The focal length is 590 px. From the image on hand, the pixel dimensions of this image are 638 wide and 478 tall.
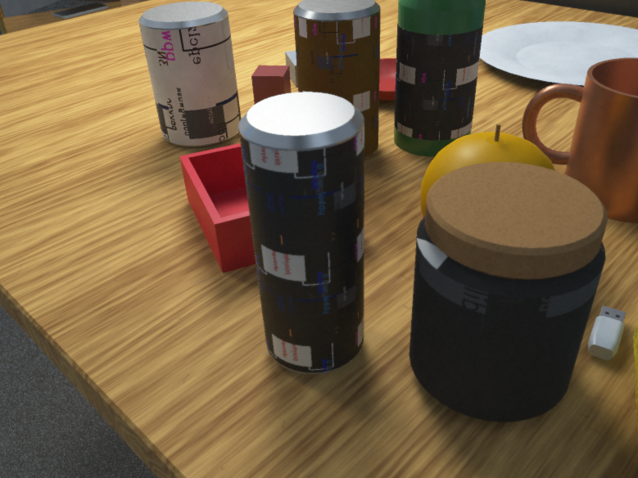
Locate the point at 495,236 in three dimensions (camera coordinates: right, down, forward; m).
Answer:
(0.068, -0.001, 0.228)

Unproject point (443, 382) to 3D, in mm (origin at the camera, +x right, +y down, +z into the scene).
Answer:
(57, 66, 272)

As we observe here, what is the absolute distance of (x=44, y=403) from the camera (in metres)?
1.121

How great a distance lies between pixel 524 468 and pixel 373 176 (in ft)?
0.883

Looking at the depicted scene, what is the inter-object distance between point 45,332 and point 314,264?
0.180m

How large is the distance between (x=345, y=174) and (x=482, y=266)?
0.066 metres

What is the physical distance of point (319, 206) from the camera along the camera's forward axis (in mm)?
245

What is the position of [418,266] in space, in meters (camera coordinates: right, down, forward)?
(0.044, 0.012, 0.264)

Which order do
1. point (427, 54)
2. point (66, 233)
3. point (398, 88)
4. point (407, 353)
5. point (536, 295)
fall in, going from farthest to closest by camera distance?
point (398, 88) → point (427, 54) → point (66, 233) → point (407, 353) → point (536, 295)

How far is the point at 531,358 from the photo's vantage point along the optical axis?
0.810 feet

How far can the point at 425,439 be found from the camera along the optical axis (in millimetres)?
272

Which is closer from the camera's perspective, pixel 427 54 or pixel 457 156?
pixel 457 156

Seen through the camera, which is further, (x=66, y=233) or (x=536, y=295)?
(x=66, y=233)

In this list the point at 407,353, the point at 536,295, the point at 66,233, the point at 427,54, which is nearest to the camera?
the point at 536,295

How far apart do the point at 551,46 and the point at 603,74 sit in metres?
0.320

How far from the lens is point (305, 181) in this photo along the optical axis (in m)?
0.238

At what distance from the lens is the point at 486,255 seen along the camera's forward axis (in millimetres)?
227

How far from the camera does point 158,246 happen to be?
16.04 inches

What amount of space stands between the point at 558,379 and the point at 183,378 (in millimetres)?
182

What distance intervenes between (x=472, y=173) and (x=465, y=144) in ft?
0.282

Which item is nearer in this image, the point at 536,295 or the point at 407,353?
the point at 536,295

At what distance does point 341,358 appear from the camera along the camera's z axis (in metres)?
0.300

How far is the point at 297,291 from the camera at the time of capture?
10.66 inches
